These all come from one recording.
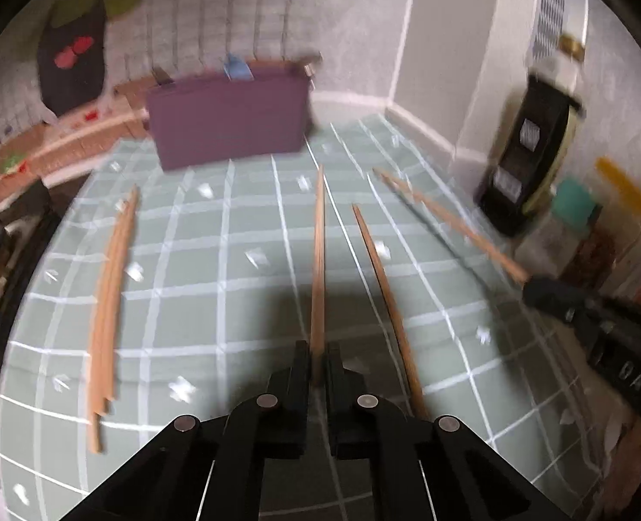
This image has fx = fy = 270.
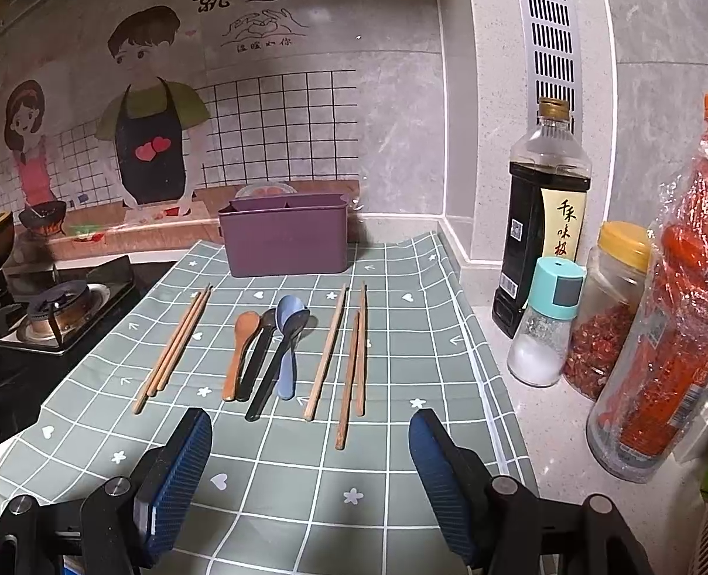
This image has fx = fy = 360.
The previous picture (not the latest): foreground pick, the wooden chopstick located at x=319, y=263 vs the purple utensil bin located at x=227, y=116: the wooden chopstick
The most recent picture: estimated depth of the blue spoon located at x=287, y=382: 32.5 cm
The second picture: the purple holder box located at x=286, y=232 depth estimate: 50.9 cm
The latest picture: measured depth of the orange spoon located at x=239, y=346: 37.3 cm
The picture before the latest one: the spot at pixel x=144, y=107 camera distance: 30.2 cm
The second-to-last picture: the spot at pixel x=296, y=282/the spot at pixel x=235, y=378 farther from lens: the spot at pixel x=296, y=282
